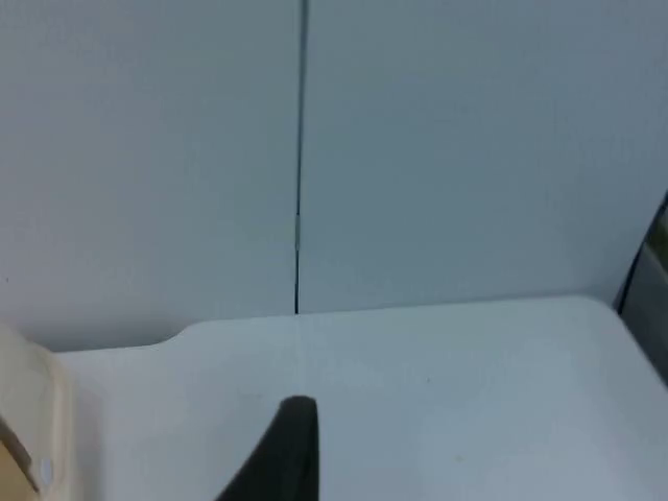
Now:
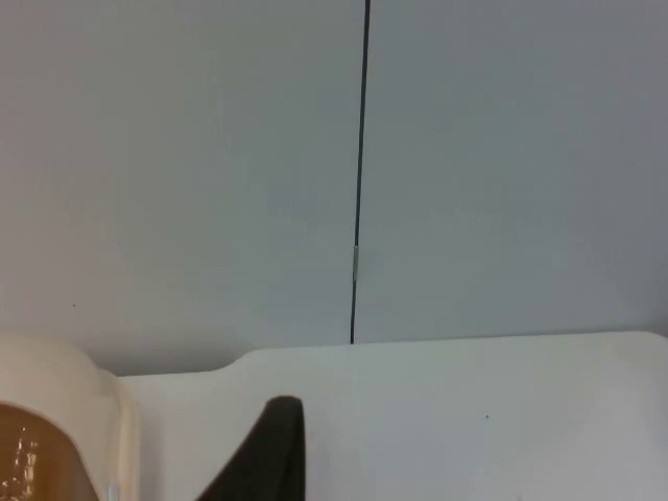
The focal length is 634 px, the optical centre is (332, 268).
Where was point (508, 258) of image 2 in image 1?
[447, 225]
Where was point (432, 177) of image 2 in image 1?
[370, 145]
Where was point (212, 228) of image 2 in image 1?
[147, 198]
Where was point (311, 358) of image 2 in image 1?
[255, 329]
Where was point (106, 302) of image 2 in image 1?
[39, 277]
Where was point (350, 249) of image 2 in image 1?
[290, 219]
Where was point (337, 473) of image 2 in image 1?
hidden
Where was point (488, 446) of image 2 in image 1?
[429, 408]
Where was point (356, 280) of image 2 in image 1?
[298, 250]
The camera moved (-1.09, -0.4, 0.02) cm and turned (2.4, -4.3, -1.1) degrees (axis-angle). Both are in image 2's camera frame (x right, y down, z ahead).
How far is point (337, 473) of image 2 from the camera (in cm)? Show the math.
Match in image 1: hidden, so can't triangulate
Estimated depth ≈ 61.0 cm
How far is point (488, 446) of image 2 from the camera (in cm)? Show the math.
Match in image 1: (429, 408)
Lens distortion: small
With the camera's turn undone = (429, 408) rotated by (-2.4, 4.3, 1.1) degrees = (477, 441)
Shift in x = 477 - 488 = -11 px
Pixels from centre = 477 - 332 = 145 px
Depth = (focal length * move right - pixels from centre * move ahead) / shift = (634 * (-1.09) - 145 * 0.02) / (-11) = (-691.06 - 2.9) / (-11) = -693.96 / (-11) = 63.1 cm
